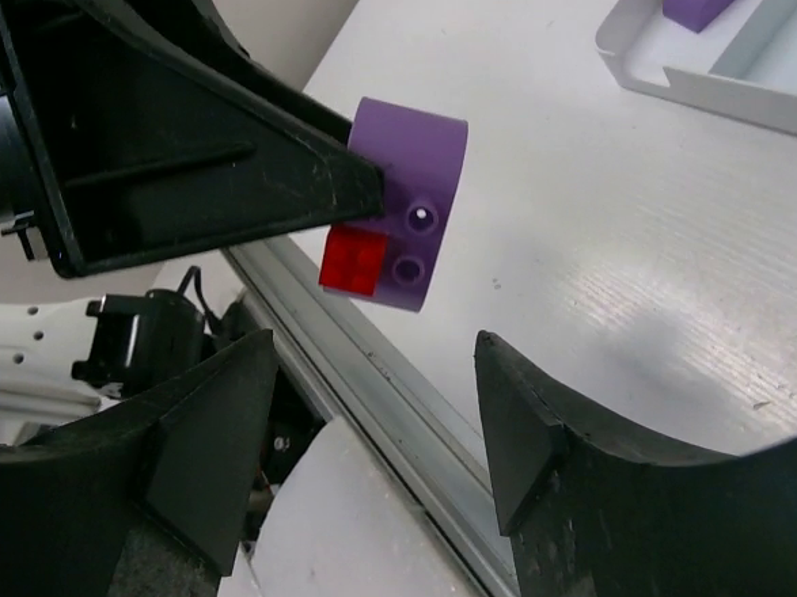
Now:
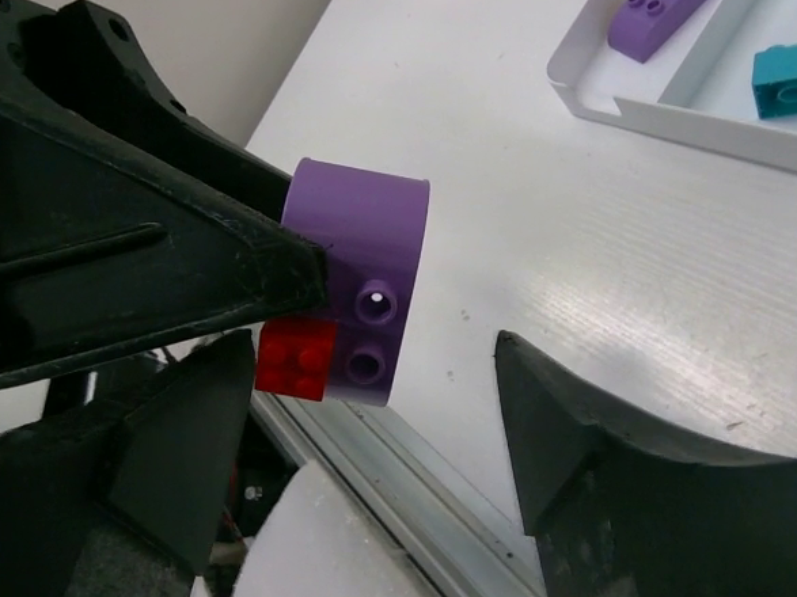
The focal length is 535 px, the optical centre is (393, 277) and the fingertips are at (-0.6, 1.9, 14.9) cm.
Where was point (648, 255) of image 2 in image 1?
[687, 231]
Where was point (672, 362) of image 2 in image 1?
[703, 340]
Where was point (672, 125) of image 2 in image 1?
[723, 97]
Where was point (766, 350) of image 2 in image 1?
out of view
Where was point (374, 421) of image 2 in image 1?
[399, 382]
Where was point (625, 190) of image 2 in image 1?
[668, 164]
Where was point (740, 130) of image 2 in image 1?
[795, 103]
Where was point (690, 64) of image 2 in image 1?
[747, 34]
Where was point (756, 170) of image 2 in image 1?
out of view
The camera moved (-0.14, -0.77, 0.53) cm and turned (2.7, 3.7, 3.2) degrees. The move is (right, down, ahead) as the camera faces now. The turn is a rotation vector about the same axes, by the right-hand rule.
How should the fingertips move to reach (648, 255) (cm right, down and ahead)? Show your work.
Match in image 1: (687, 231)
Lens distortion: small, but the parallax is too slight for a reliable depth
Depth by eye ~ 29.8 cm
Right of the camera = (x - centre x) * depth / focal length = (648 - 393) * 29.8 / 535 = 14.2 cm
Down from the camera = (y - centre y) * depth / focal length = (255 - 277) * 29.8 / 535 = -1.2 cm
From the fingertips = (right, down, depth) - fingertips = (14.2, -1.2, 29.8) - (-0.6, 1.9, 14.9) = (14.8, -3.1, 14.9) cm
Is that point where the fingertips would close? no
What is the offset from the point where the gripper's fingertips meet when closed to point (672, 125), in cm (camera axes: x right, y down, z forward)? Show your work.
Match in image 1: (723, 97)
Lens distortion: small, but the parallax is too slight for a reliable depth
Depth by eye ~ 29.6 cm
Right of the camera ~ 15.6 cm
Down from the camera ~ -8.5 cm
From the fingertips = (right, down, depth) - fingertips = (15.6, -8.5, 29.6) - (-0.6, 1.9, 14.9) = (16.2, -10.4, 14.7) cm
Is that point where the fingertips would close? no
